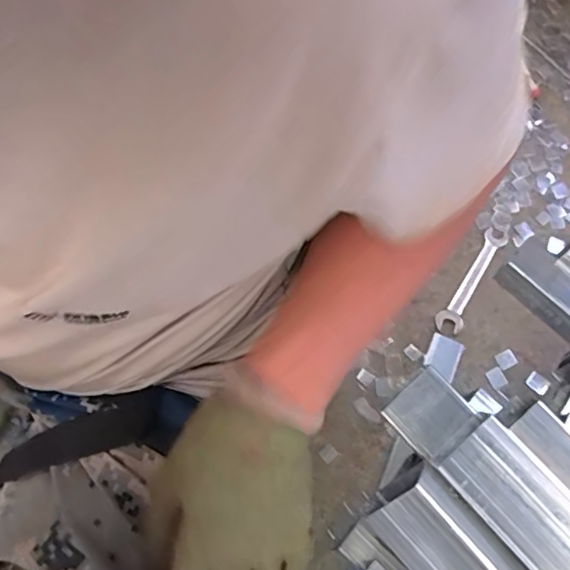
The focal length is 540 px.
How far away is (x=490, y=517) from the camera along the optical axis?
0.334 metres

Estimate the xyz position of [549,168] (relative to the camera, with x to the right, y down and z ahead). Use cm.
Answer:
(47.6, -20.9, 97.9)

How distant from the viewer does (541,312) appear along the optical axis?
0.499 meters

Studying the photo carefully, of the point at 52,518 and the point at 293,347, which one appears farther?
the point at 52,518

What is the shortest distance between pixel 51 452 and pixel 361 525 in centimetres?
24.7

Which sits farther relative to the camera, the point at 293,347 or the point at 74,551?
the point at 74,551

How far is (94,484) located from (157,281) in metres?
0.232

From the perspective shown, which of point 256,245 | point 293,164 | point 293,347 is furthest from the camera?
point 293,347

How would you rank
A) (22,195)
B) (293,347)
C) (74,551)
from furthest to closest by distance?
1. (74,551)
2. (293,347)
3. (22,195)

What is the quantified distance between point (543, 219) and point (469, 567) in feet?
2.516

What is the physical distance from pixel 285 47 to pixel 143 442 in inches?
13.93

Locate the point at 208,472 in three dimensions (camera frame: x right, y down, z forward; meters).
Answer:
(-0.045, 0.110, 0.318)

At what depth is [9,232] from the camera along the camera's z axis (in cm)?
21.6

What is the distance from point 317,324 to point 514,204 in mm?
748

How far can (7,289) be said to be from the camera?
0.249 metres

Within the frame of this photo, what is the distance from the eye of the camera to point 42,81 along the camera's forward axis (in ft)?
0.511

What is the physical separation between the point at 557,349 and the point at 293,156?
0.866m

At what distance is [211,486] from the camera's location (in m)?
0.315

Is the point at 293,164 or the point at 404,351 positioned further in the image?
the point at 404,351

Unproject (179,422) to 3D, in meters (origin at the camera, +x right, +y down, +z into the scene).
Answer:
(-0.082, 0.108, 0.426)

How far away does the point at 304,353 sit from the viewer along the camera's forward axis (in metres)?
0.341

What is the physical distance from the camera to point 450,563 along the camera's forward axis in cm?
33.4

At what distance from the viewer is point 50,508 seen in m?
0.398
